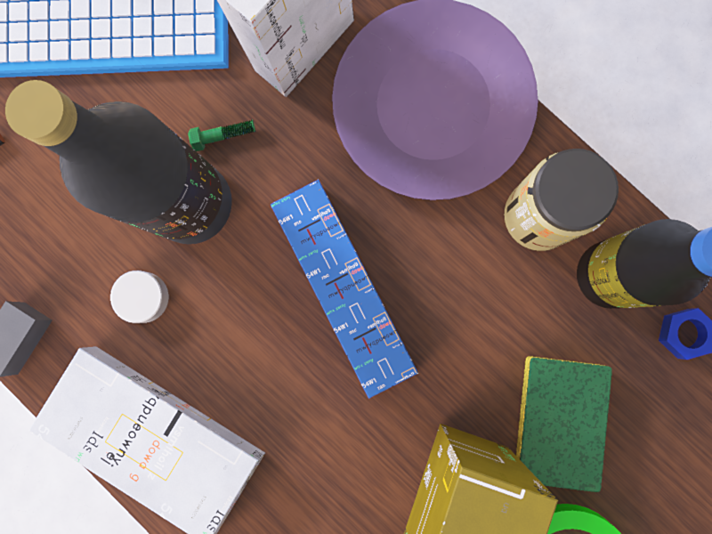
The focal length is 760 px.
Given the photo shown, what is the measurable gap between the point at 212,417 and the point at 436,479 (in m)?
0.218

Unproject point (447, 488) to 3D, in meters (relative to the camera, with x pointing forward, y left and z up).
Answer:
(0.492, -0.059, -0.144)

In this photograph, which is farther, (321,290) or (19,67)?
(19,67)

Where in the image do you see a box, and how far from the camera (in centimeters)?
(343, 288), 63.4 centimeters

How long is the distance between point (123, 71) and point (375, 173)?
0.824ft

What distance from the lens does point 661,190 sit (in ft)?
4.142

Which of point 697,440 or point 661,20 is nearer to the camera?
point 697,440

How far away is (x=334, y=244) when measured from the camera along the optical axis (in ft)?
2.090

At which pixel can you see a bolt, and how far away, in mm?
(218, 133), 672 mm

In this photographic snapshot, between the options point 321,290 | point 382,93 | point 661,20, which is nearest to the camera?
point 321,290

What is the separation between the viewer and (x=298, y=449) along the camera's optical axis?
26.13 inches

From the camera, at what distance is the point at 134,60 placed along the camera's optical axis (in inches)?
26.83

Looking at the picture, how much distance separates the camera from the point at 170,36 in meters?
0.682

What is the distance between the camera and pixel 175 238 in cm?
63.7

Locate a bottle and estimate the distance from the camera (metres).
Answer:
(125, 163), 0.461 metres

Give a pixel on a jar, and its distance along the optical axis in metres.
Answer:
(562,199), 0.533 metres

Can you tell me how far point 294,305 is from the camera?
0.673 meters

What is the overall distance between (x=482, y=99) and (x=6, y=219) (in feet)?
1.459

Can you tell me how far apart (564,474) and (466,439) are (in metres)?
0.091

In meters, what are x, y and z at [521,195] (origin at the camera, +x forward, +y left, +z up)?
(0.581, -0.127, 0.055)

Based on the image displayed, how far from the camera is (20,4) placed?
68.7 centimetres
